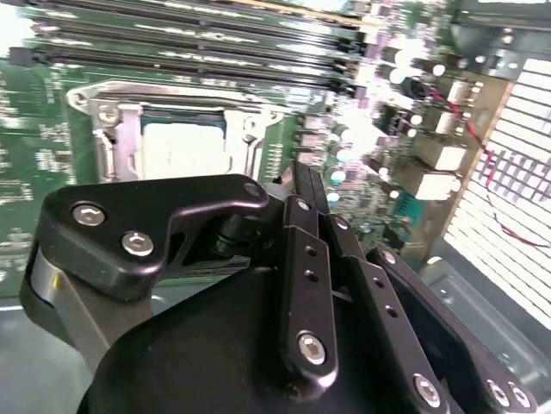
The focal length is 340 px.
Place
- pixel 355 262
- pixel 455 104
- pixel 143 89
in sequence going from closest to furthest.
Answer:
pixel 355 262 < pixel 143 89 < pixel 455 104

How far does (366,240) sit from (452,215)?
6.4 centimetres

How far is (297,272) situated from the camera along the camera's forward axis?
0.274 feet

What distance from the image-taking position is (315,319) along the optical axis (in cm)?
7.1

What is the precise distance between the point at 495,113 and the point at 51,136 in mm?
231

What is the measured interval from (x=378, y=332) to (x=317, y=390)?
0.02 meters

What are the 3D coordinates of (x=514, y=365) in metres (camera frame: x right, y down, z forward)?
(0.115, 0.077, 0.162)

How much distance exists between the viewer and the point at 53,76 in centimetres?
15.0

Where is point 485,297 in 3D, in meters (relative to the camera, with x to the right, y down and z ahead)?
(0.120, 0.053, 0.192)

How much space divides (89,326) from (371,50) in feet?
0.54

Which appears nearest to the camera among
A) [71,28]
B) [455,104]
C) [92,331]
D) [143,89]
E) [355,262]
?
[92,331]

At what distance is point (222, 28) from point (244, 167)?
7.1 cm

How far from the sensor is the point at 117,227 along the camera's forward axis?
0.07m

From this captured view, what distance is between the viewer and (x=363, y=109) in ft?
0.66

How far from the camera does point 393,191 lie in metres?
0.23

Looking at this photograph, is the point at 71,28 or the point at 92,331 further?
the point at 71,28

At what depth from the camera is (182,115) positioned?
169mm

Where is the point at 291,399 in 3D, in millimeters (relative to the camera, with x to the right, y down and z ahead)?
(3, 36, 62)

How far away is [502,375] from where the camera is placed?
0.283 ft

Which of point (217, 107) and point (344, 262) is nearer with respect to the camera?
point (344, 262)

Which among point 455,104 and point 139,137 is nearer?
point 139,137

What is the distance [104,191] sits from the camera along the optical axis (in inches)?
3.26

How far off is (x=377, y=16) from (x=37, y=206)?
20.4 centimetres
